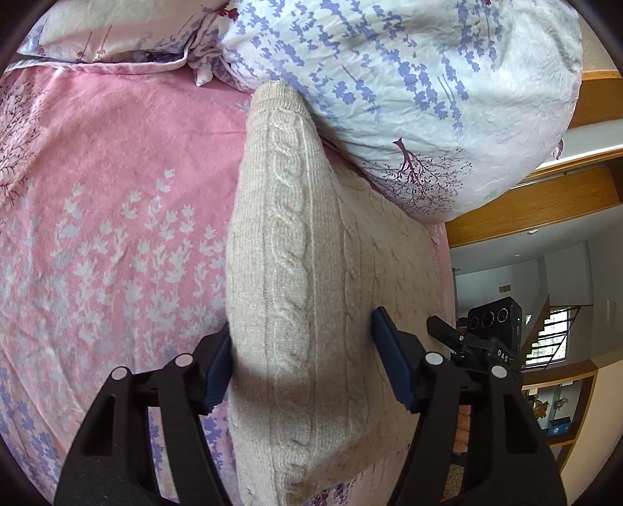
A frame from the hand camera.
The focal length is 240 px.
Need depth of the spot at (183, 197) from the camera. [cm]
About 10.7 cm.
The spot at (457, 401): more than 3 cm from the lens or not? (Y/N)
Y.
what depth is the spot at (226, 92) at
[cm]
About 13.4 cm.
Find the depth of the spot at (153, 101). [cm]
About 9.5 cm.
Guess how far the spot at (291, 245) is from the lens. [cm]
About 9.2 cm.
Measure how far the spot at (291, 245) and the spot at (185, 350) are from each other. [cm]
About 7.0 cm.
